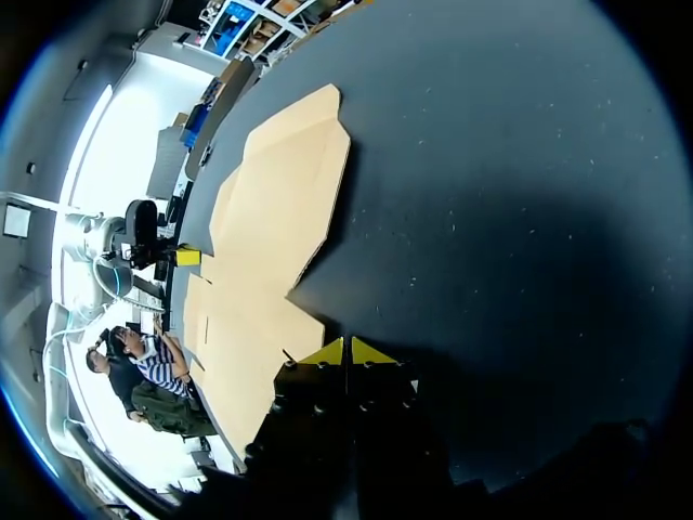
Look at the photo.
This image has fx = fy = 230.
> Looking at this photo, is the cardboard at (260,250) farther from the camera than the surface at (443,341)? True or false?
True.
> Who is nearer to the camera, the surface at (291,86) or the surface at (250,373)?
The surface at (250,373).
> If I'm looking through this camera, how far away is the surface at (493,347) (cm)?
~6.7 cm.
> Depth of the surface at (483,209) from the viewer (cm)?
~7.8 cm.
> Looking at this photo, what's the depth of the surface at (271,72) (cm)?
~36.0 cm.
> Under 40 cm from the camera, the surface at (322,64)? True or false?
True.
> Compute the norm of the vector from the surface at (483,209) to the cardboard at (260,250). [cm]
~16.9 cm.
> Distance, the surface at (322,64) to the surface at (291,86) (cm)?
~6.1 cm.
